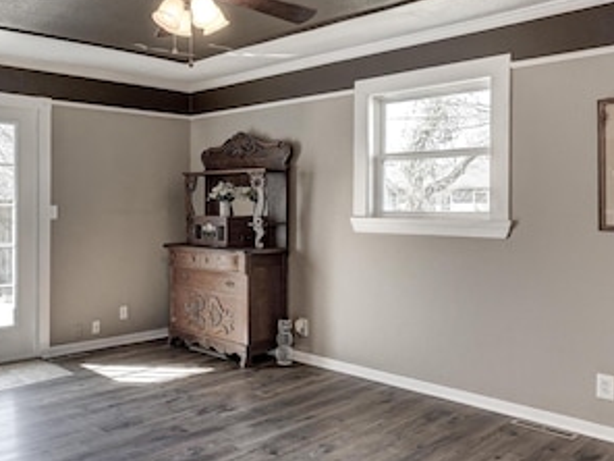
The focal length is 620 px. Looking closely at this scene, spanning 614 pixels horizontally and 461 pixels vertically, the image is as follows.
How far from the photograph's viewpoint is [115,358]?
5.03 meters

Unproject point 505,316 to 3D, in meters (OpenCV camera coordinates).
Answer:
(1.19, 0.52, 4.07)

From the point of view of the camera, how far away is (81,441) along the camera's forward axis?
330 cm

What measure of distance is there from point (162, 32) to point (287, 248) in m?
2.60

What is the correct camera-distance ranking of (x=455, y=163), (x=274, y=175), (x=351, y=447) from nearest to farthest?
(x=351, y=447)
(x=455, y=163)
(x=274, y=175)

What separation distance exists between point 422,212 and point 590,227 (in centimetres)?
110

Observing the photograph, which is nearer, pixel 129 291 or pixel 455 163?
pixel 455 163

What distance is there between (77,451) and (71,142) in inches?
111

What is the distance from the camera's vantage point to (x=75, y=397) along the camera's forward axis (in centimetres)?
400

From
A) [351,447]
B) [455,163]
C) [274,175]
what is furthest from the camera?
[274,175]

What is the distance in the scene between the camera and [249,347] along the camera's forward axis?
4900mm

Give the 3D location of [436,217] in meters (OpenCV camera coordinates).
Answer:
(0.86, -0.10, 4.43)

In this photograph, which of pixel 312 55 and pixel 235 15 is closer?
pixel 235 15

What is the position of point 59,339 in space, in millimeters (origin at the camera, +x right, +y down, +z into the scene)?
(-2099, 921, 5042)

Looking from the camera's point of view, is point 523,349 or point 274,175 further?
point 274,175

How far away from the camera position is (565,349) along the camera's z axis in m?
3.85

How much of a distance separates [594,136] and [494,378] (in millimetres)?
1563

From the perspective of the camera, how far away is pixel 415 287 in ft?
14.6

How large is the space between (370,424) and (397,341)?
890 mm

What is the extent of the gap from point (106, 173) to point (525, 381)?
3624mm

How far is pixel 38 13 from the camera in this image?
3.55 meters

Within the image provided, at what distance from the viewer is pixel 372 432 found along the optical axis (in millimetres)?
3666

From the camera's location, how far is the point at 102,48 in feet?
14.5
